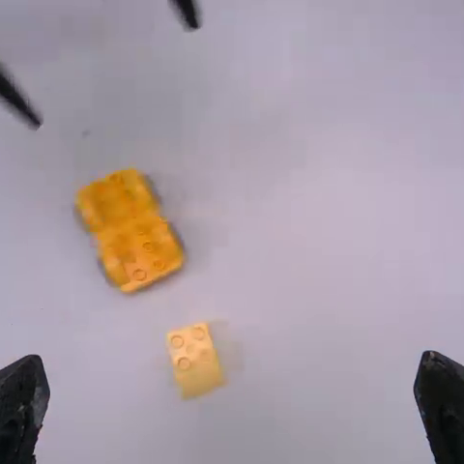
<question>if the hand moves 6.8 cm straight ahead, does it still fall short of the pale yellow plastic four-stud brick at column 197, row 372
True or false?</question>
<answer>True.</answer>
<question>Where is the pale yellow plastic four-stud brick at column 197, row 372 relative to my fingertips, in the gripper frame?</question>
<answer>2.5 cm left, 13.4 cm down, 13.2 cm forward.</answer>
